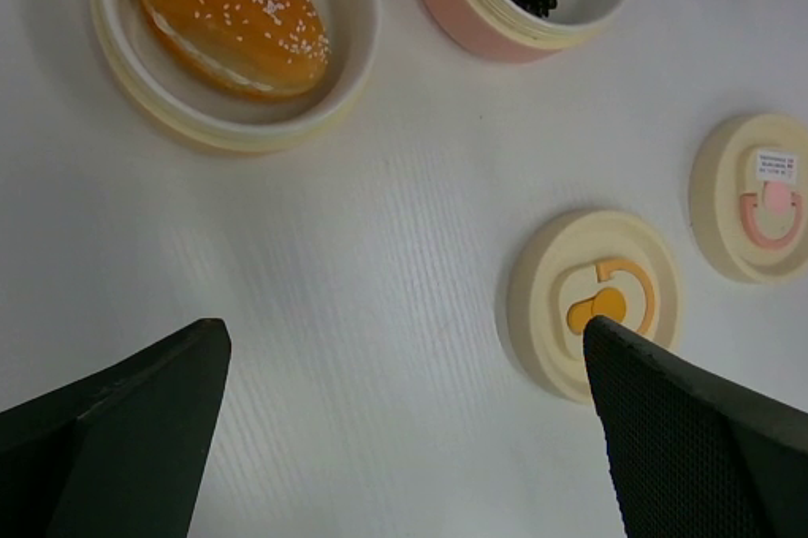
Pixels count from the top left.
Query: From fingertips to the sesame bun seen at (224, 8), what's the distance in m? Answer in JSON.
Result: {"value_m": 0.154}
